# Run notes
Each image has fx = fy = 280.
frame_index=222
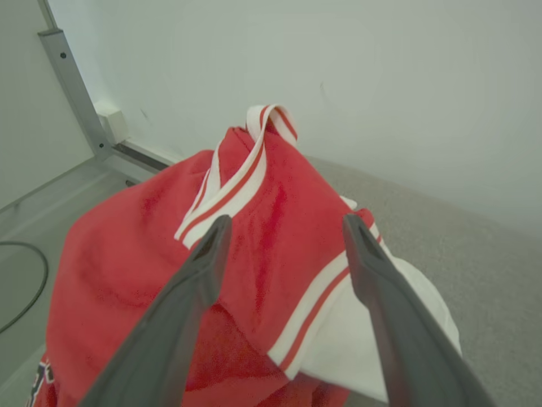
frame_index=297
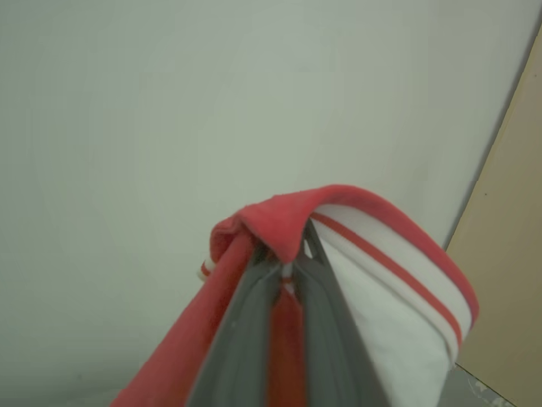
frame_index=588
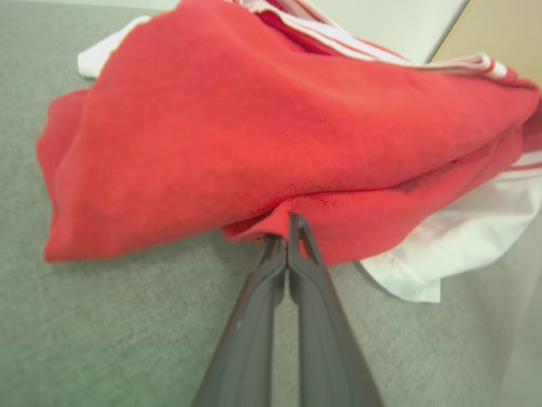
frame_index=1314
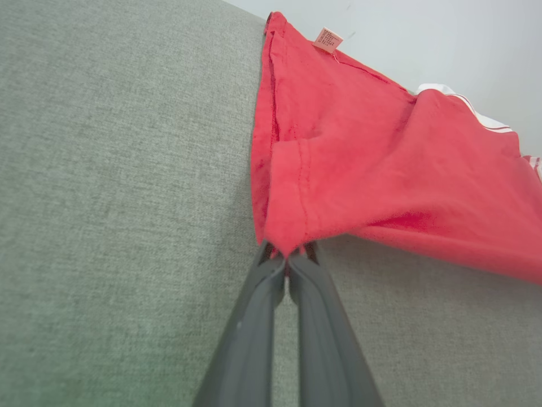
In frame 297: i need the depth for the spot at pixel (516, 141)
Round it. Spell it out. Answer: Seventy-six centimetres
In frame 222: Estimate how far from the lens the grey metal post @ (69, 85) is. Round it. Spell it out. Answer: Sixty-one centimetres
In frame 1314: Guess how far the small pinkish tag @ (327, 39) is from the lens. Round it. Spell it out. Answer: Thirty-two centimetres
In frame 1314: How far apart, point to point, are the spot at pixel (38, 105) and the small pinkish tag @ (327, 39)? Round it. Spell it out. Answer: Thirty centimetres
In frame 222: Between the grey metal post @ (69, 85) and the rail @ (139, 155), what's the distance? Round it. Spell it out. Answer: Twenty-one centimetres
